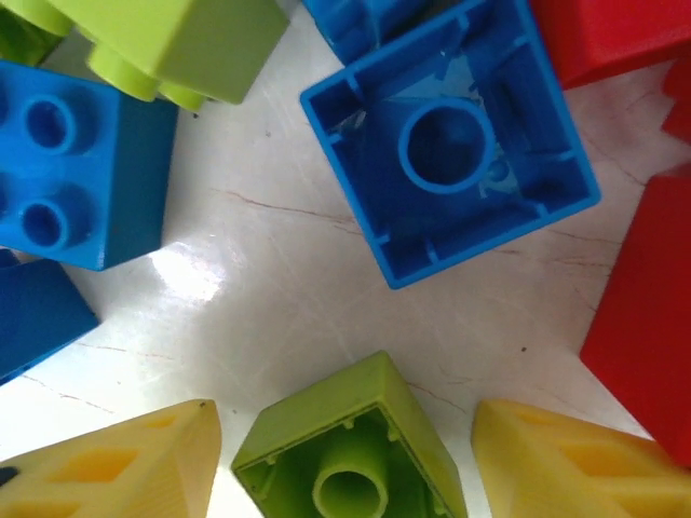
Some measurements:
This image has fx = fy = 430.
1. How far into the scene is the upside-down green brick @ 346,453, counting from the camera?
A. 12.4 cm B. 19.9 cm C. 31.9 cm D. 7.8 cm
D
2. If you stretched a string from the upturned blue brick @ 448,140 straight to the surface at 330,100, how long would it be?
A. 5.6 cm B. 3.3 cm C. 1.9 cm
C
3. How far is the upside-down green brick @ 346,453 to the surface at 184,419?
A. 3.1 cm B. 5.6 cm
A
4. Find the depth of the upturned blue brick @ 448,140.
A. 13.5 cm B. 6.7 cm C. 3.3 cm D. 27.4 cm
B
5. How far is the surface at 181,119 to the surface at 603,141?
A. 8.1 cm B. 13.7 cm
A
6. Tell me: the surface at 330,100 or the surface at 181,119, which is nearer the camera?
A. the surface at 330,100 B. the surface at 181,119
A
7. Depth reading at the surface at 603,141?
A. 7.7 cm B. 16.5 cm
A
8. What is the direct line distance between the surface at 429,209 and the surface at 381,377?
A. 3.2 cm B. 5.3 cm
A
